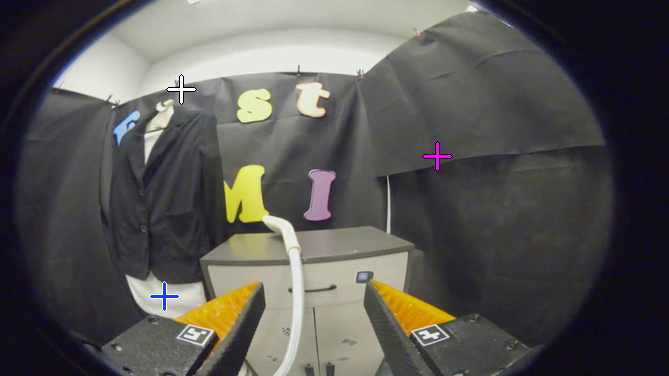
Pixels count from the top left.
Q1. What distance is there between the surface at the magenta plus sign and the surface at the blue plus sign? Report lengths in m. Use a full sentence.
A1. A straight line from the surface at the magenta plus sign to the surface at the blue plus sign would be 1.069 meters long.

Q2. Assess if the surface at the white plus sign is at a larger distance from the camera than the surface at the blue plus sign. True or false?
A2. True.

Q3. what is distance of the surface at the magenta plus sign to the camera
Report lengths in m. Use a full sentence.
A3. In camera coordinates, the surface at the magenta plus sign has a depth of 0.701 meters.

